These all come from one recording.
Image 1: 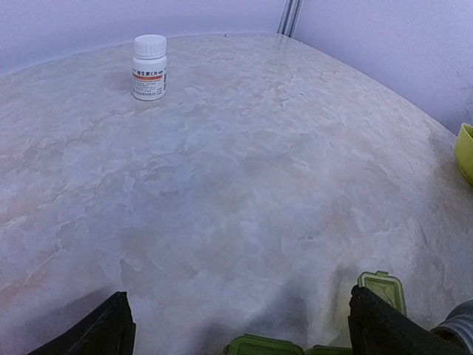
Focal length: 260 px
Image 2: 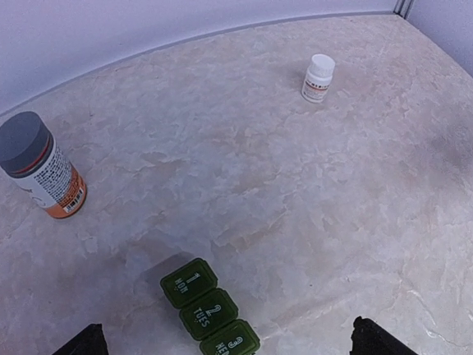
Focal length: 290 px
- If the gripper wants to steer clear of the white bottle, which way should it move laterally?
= left
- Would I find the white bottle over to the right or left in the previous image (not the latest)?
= left
